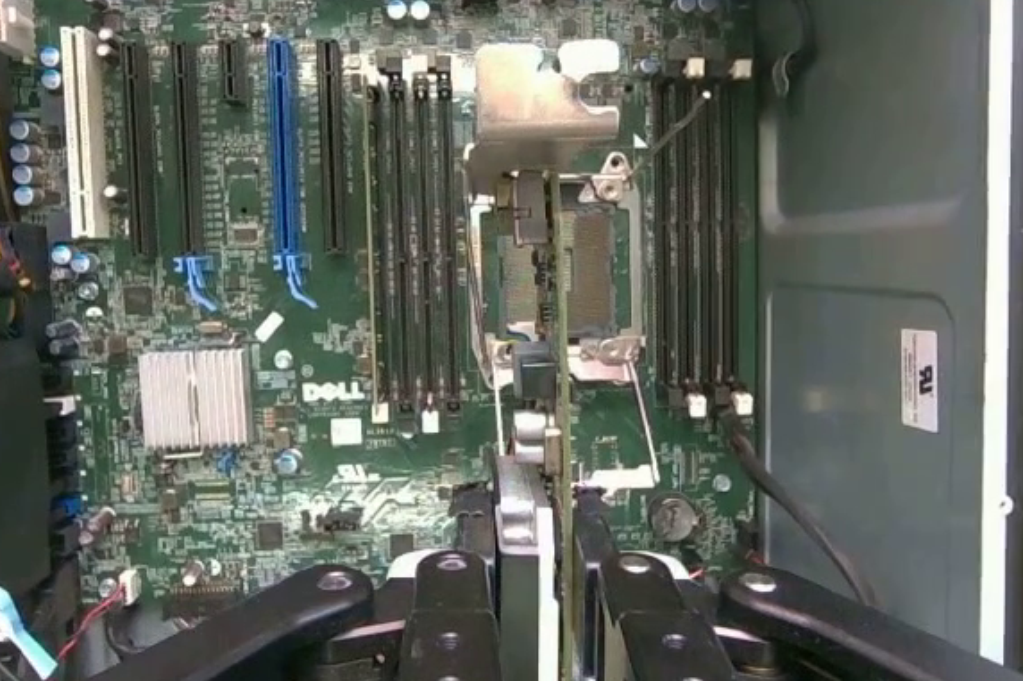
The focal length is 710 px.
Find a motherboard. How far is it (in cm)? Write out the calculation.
Position in the image: (299, 313)
Endpoints: (54, 287), (751, 242)
Span in pixels = √((751 − 54)² + (287 − 242)²) = 698 px
Actual span ≈ 30.5 cm
Distance from the camera = focal length × actual span ÷ span in pixels = 710 × 30.5 ÷ 698 = 31.0 cm
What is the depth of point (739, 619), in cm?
9.8
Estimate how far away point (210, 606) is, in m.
0.311
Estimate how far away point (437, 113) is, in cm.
30.2
